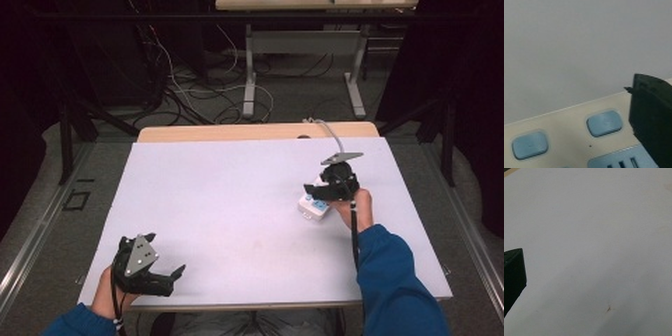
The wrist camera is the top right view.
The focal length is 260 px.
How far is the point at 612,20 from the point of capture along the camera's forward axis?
0.730ft

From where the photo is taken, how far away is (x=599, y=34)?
21.3 cm

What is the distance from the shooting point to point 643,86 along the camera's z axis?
9.4 centimetres

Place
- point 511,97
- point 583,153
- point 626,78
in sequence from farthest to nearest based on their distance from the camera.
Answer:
1. point 626,78
2. point 511,97
3. point 583,153

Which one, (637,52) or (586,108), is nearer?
(586,108)

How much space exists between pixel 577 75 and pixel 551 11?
0.226 ft

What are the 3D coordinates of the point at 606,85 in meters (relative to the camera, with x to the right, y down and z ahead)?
(0.013, 0.001, 0.190)

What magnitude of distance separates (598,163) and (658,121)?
57 millimetres

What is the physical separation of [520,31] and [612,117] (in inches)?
4.33

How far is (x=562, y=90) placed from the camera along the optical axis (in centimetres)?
18.3

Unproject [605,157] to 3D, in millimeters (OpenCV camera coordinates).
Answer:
(8, 38, 134)

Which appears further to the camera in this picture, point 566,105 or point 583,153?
point 566,105

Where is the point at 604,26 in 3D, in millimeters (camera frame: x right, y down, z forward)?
(13, -48, 218)

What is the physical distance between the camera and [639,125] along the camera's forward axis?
0.10 meters

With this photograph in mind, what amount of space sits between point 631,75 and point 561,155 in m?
0.09

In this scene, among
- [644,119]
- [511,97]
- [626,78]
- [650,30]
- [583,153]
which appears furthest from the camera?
[650,30]

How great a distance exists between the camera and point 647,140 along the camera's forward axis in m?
0.09

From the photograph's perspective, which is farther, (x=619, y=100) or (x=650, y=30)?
(x=650, y=30)

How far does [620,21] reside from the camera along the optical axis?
223 millimetres

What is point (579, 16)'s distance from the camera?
0.22m

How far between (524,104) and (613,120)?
0.07 m

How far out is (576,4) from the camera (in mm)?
228
